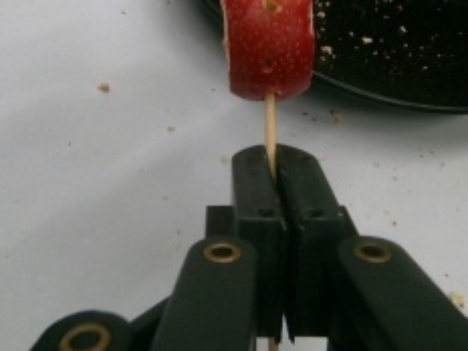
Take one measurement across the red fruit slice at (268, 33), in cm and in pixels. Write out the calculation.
Physical size: about 2.0 cm
Endpoints: (224, 36), (314, 30)
Apparent size = sqrt((314 - 224)^2 + (36 - 30)^2) = 90 px
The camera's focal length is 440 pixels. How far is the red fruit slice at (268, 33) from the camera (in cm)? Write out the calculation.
Depth = focal length * physical size / apparent size = 440 * 2.0 / 90 = 9.8 cm
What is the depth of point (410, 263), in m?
0.068
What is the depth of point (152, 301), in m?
0.132
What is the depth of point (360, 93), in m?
0.168
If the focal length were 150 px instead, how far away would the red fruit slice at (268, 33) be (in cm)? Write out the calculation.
Depth = focal length * physical size / apparent size = 150 * 2.0 / 90 = 3.3 cm
